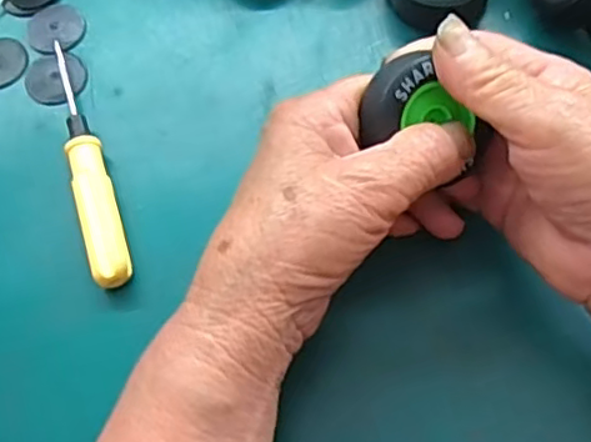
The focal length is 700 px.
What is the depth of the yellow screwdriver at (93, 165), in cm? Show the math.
Opposite edges: (55, 40), (117, 289)
Physical size parallel to the image plane ≈ 11.2 cm
Size in pixels = sqrt((117 - 55)^2 + (289 - 40)^2) = 257 px
Depth = focal length * physical size / size in pixels = 700 * 11.2 / 257 = 30.5 cm
